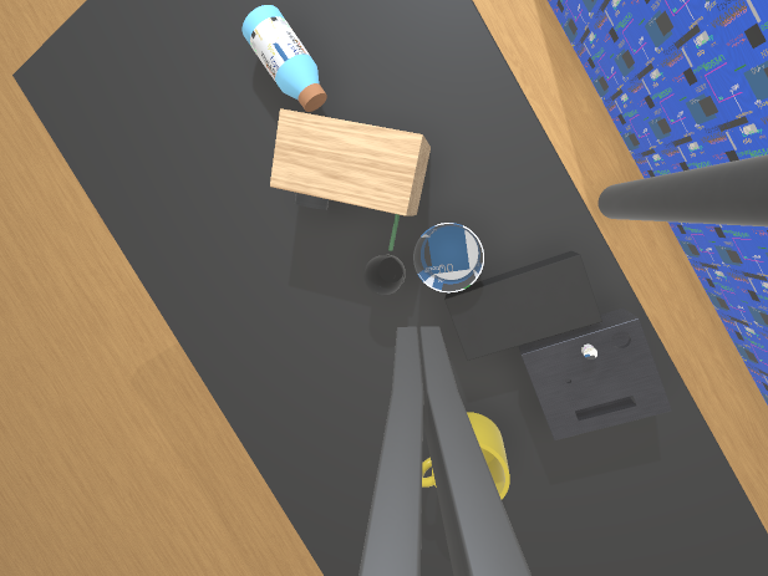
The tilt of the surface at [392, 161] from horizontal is 0 deg.
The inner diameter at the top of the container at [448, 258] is 72 mm.
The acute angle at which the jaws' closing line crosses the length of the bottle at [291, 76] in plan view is 55 deg.
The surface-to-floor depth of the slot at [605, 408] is 15 mm.
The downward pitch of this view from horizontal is 73 deg.
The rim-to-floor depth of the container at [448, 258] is 50 mm.
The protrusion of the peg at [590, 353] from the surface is 11 mm.
